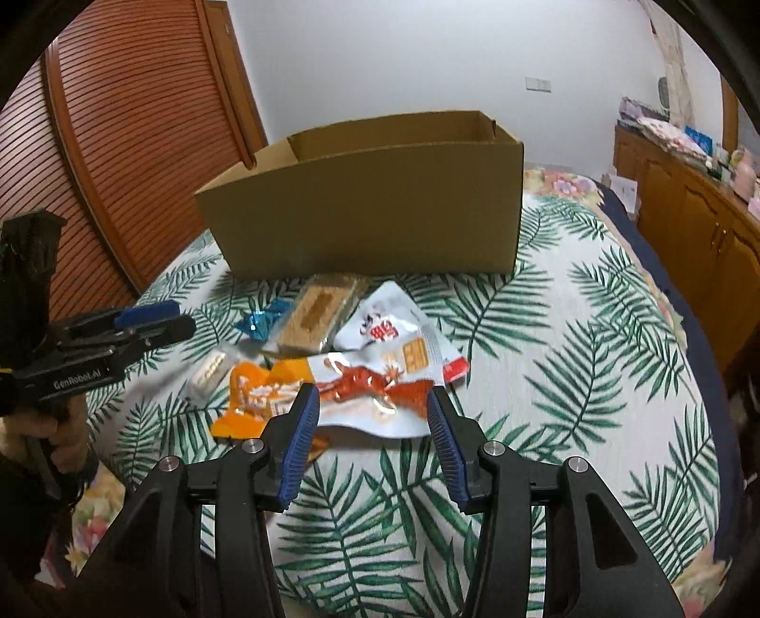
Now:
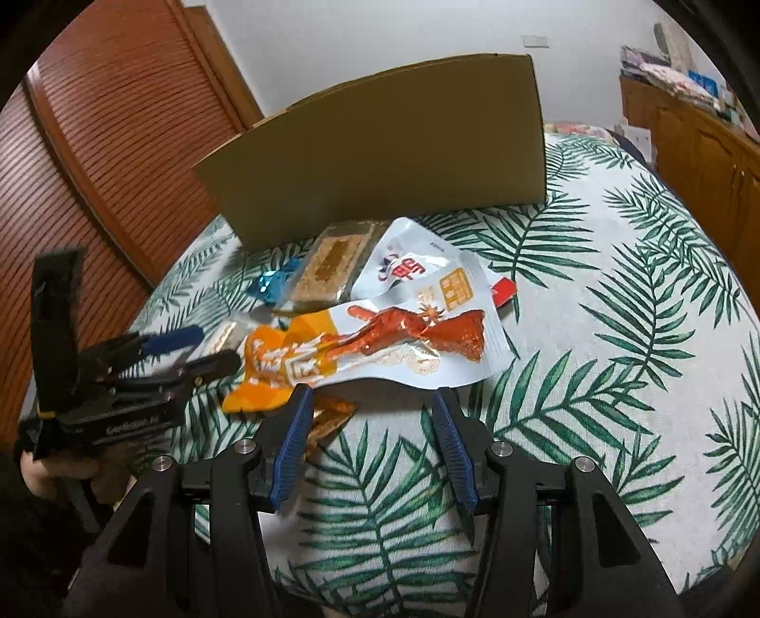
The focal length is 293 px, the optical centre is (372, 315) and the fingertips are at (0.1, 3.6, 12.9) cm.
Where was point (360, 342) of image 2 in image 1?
[333, 392]
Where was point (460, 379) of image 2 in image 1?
[412, 431]
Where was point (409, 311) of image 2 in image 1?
[374, 371]
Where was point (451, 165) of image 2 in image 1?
[432, 233]
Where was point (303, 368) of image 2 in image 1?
[285, 408]
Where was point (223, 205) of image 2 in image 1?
[216, 229]
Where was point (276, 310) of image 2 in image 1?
[263, 350]
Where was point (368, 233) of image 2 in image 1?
[351, 289]
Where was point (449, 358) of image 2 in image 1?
[404, 413]
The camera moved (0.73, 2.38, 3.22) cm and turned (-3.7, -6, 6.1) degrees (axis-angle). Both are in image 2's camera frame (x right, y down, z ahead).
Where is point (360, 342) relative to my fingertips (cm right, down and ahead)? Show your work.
Match in image 1: (333, 392)
Lens distortion: too large to triangulate
Depth ~ 14.8 cm
Right of the camera = (x - centre x) * depth / focal length = (360 - 372) * 14.8 / 293 = -0.6 cm
Down from the camera = (y - centre y) * depth / focal length = (342 - 315) * 14.8 / 293 = 1.4 cm
From the fingertips = (right, down, depth) - fingertips = (-0.6, 1.4, 14.8) - (0.1, 3.6, 12.9) = (-0.7, -2.2, 1.9) cm
Between the fingers? no
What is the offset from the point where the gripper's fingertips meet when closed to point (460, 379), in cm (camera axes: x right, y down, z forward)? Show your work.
Match in image 1: (412, 431)
Lens distortion: too large to triangulate
Depth ~ 11.9 cm
Right of the camera ~ 3.8 cm
Down from the camera ~ 2.7 cm
From the fingertips = (right, down, depth) - fingertips = (3.8, 2.7, 11.9) - (0.1, 3.6, 12.9) = (3.7, -0.9, -1.0) cm
Between the fingers? maybe
